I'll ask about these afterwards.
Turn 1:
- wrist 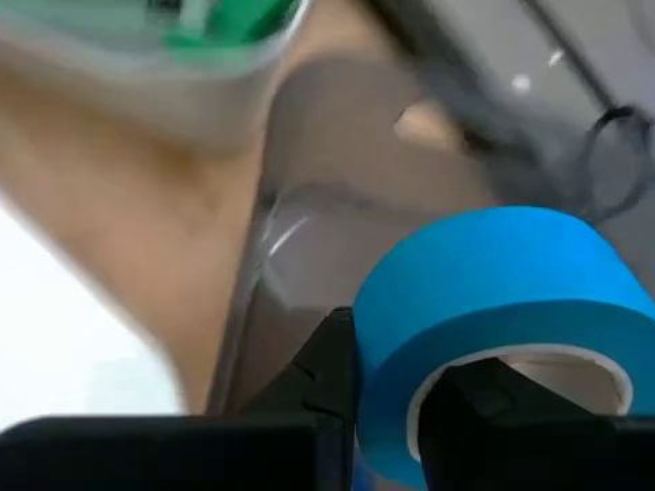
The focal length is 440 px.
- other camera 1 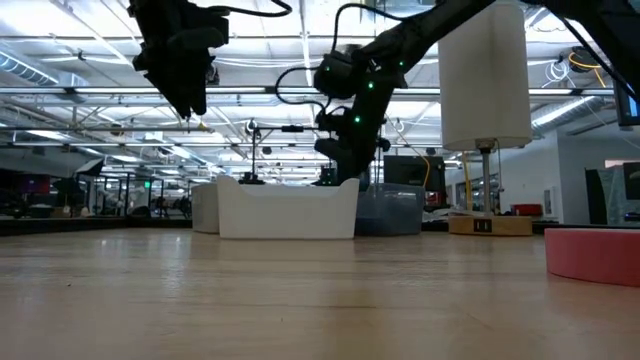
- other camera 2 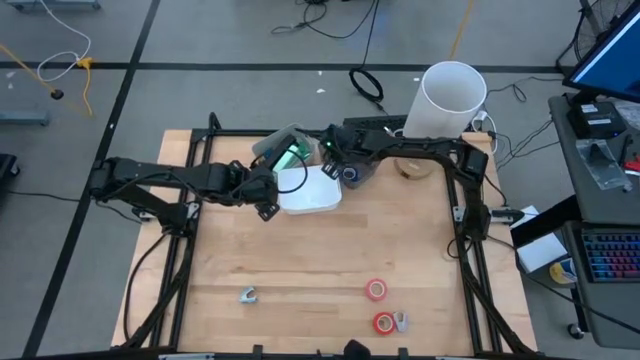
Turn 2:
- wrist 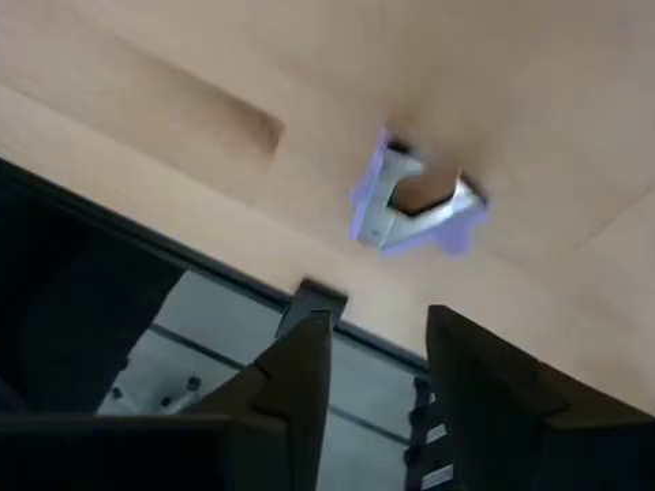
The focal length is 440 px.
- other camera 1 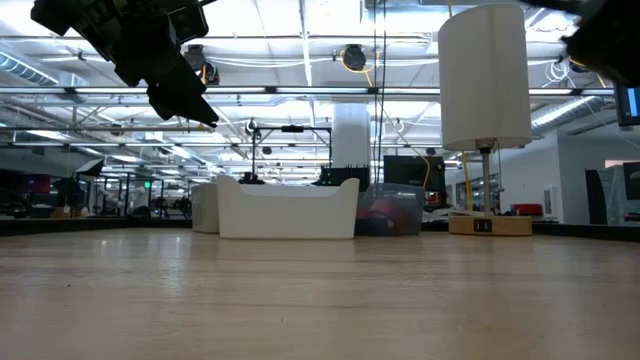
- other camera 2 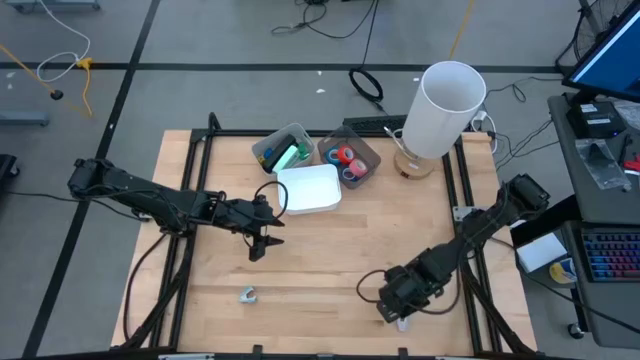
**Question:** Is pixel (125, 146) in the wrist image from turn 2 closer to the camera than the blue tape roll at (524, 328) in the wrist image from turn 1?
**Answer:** No

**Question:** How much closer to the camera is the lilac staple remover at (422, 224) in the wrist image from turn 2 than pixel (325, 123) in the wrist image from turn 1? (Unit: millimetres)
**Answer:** 31 mm

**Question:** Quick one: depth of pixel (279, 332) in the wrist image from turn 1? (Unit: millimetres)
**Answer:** Around 179 mm

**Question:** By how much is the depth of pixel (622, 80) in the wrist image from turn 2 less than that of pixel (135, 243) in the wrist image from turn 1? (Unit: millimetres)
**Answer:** 44 mm

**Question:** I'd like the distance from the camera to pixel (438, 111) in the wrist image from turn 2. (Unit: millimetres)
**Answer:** Around 149 mm

